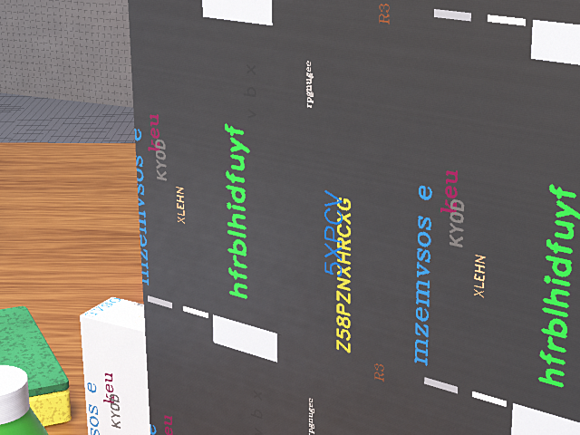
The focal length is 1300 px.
### How distant is the surface at (121, 416) from the surface at (231, 362)? Report lengths in m.
approximately 0.323 m

### How far back from the lens is the surface at (121, 416)? Report lengths in m.
approximately 0.677 m

### If I'm looking through this camera, how far away is the surface at (312, 13)? Report lengths in m.
approximately 0.318 m

### Determine whether the surface at (231, 362) or the surface at (434, 46) is closer to the camera.
the surface at (434, 46)

### between the surface at (550, 113) and the surface at (90, 322) which is further from camera
the surface at (90, 322)

